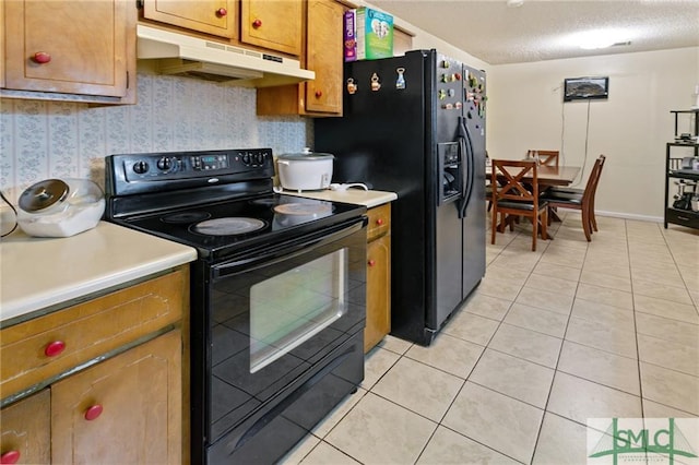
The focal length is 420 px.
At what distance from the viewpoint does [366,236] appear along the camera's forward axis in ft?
6.18

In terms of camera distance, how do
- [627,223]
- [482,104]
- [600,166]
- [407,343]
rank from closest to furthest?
[407,343], [482,104], [600,166], [627,223]

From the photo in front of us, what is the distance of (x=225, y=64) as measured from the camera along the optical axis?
1534mm

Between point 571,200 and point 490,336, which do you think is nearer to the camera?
point 490,336

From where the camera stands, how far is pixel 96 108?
1.55 metres

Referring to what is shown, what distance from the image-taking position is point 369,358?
220 cm

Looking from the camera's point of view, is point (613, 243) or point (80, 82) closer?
point (80, 82)

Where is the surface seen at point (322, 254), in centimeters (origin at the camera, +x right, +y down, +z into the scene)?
(-10, 8, 157)

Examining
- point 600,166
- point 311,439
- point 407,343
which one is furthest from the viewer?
point 600,166

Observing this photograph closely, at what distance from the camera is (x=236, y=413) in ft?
4.25

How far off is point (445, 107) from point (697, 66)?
500cm

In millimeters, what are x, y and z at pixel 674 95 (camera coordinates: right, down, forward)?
(4163, -1756, 5332)

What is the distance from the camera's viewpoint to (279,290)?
141 cm

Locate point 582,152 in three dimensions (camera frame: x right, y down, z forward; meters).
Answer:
(3.36, -1.16, 6.00)

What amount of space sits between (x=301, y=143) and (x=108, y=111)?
3.70ft

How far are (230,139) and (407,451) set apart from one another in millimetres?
1611

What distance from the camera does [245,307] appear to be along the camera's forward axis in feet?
4.17

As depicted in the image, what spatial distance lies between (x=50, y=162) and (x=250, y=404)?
1.08 meters

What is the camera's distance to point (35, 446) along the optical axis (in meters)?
0.87

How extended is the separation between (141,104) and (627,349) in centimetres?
273

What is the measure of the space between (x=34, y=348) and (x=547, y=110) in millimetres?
6754

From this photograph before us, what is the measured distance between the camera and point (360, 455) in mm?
1536

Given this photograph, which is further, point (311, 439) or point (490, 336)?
point (490, 336)
